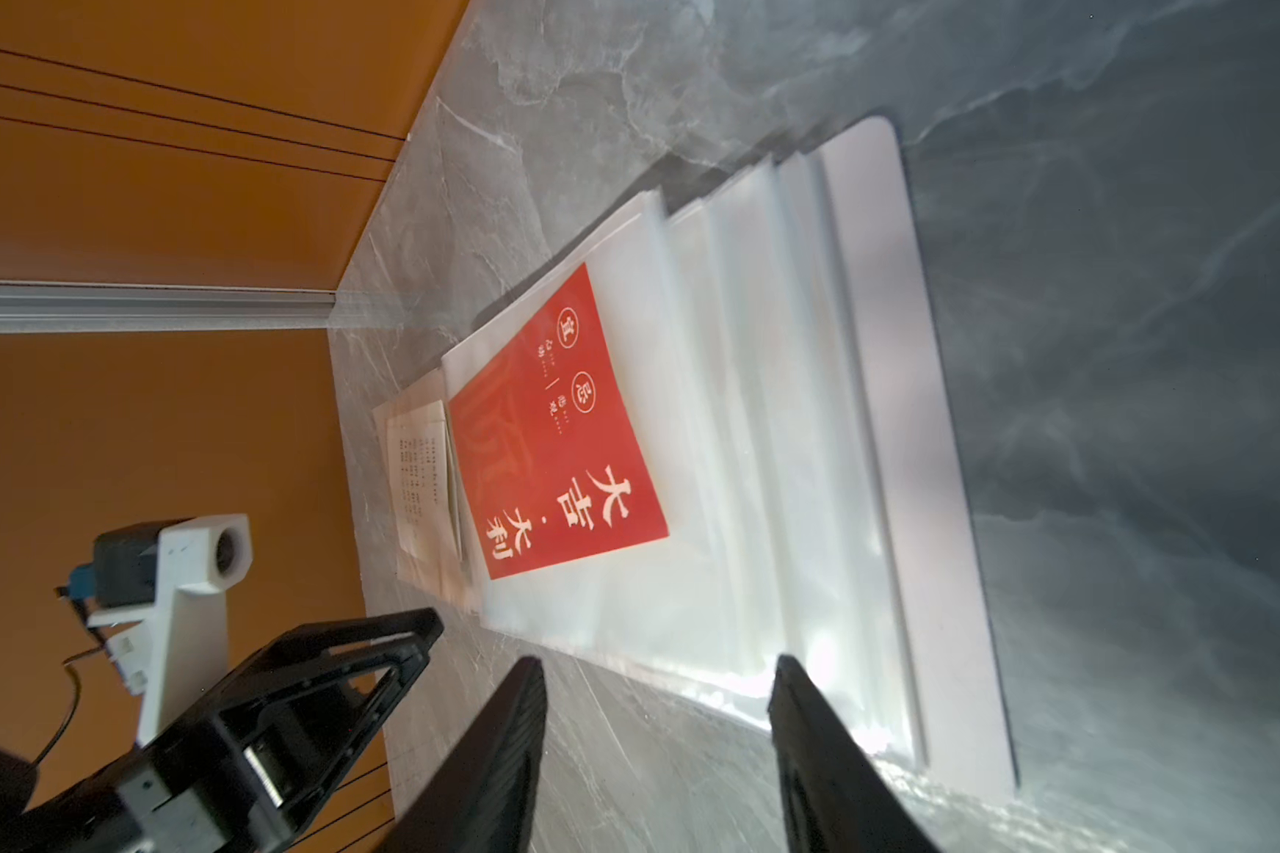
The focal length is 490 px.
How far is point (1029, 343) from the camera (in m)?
0.097
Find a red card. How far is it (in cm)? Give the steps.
Location: (560, 493)
Edge pixels: (512, 339), (580, 557)
Size in the image = sqrt((580 - 512)^2 + (557 - 339)^2) = 228 px
Actual size ≈ 9.3 cm
Depth = focal length * actual size / size in the image = 490 * 9.3 / 228 = 20.0 cm
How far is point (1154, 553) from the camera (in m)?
0.087
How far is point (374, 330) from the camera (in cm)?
48.9
